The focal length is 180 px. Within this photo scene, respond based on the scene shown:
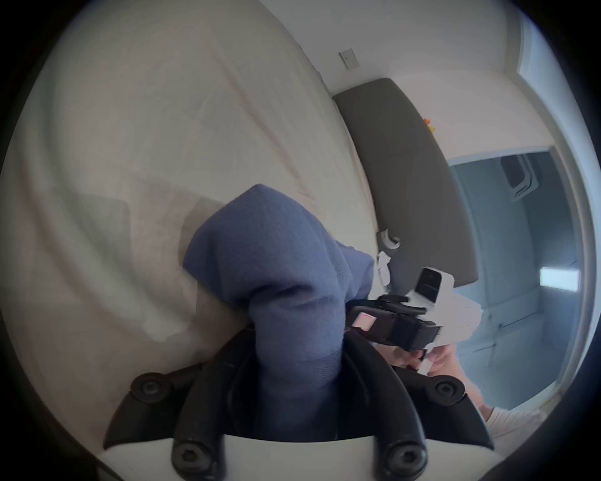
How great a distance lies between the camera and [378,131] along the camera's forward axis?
880 millimetres

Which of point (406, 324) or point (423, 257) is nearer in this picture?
point (406, 324)

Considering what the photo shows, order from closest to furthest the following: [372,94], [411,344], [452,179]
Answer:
[411,344]
[452,179]
[372,94]

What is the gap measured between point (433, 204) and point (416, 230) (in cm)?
16.0

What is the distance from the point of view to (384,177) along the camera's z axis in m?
0.852

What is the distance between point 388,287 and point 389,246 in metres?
0.216

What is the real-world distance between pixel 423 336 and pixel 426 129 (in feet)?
3.660

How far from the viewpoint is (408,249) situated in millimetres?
769

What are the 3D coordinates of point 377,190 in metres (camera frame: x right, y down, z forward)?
(0.406, -0.271, 0.872)

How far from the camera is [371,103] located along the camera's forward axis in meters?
0.903

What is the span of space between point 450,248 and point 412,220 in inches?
9.57

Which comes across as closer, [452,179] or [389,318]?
[389,318]

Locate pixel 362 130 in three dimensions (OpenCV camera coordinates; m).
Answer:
(0.383, -0.695, 0.933)

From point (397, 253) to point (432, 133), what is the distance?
77.9cm

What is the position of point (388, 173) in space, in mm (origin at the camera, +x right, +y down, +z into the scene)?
(472, -367, 843)

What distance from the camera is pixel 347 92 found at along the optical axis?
3.279 feet

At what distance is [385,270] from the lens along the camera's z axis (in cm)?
63.2

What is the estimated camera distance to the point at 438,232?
0.692 metres

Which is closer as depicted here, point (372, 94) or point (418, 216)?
point (418, 216)

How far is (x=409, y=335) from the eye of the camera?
15.6cm

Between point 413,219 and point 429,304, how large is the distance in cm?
73.4

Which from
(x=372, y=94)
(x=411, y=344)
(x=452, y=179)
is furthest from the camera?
(x=372, y=94)

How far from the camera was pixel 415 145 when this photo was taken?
0.765 metres
